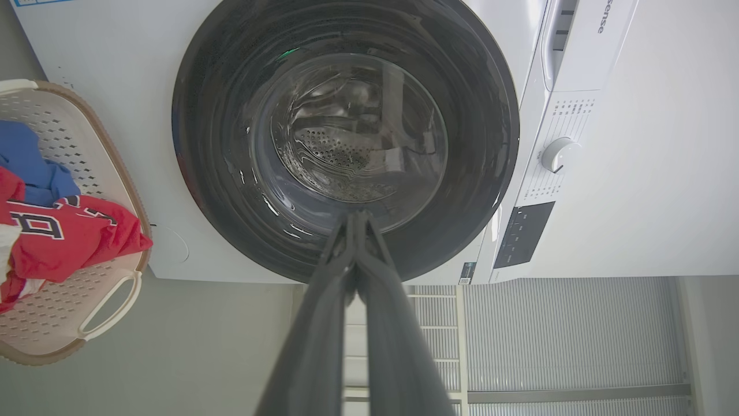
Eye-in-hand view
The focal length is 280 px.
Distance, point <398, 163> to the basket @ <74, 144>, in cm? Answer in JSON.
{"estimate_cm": 46.9}

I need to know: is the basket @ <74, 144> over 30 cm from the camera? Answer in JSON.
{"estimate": true}

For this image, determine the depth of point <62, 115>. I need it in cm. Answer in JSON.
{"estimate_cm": 34.6}

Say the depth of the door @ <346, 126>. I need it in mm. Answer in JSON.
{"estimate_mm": 465}

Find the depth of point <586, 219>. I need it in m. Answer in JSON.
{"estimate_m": 0.558}

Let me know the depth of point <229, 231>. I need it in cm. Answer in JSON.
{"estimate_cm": 47.4}

